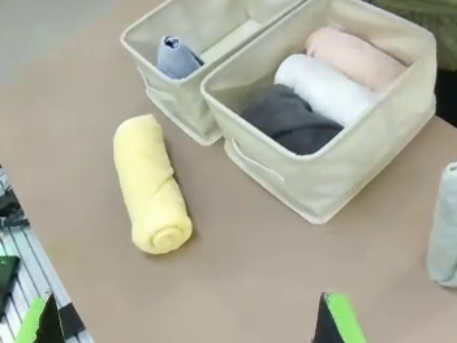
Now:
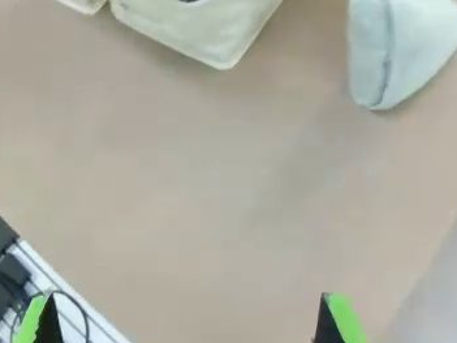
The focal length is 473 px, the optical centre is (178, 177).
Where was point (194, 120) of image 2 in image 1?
[278, 265]
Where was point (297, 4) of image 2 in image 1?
[394, 176]
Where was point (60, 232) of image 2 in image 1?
[126, 336]
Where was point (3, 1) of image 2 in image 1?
[125, 112]
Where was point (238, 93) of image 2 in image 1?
[324, 249]
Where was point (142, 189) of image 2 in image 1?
[214, 317]
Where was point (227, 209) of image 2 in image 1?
out of view
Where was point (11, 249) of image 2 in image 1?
[70, 340]
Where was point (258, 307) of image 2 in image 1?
out of view
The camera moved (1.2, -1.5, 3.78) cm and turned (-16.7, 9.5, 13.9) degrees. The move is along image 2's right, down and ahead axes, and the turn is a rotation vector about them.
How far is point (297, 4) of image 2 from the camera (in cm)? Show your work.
Match in image 1: (394, 176)
Lens distortion: too large to triangulate
Estimated depth: about 58.1 cm
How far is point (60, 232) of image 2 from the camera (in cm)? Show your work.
Match in image 1: (126, 336)
Lens distortion: too large to triangulate
Estimated depth: about 60.7 cm
